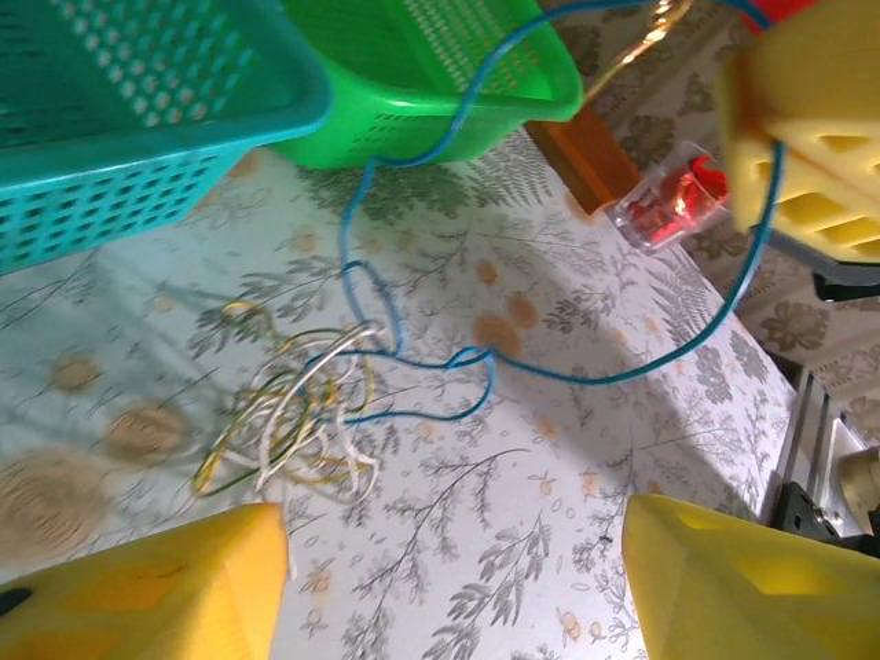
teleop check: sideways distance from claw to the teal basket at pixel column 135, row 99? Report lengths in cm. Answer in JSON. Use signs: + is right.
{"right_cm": -16.2}
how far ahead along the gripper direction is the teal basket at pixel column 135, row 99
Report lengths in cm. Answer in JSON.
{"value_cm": 22.8}
